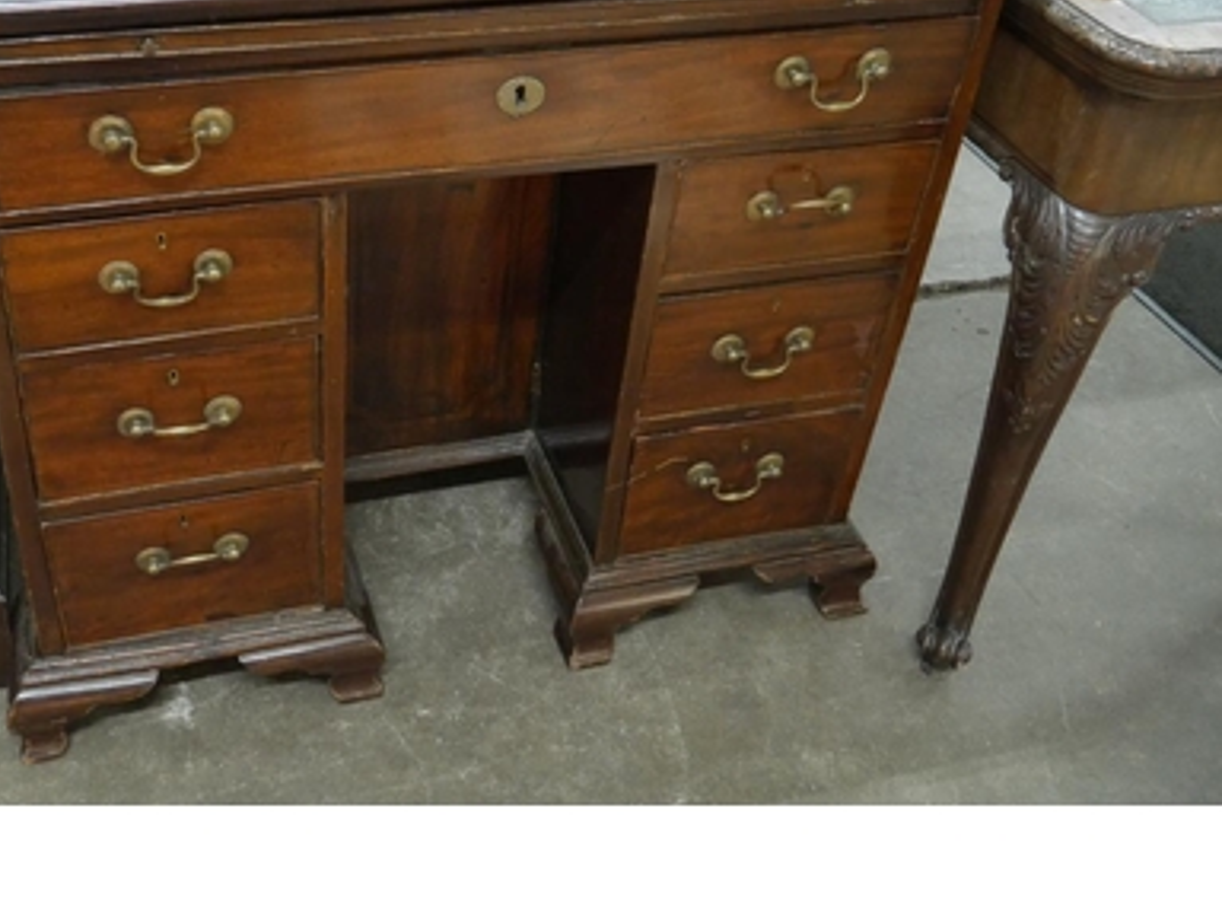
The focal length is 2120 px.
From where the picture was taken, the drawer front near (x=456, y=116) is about 1.8 m away.
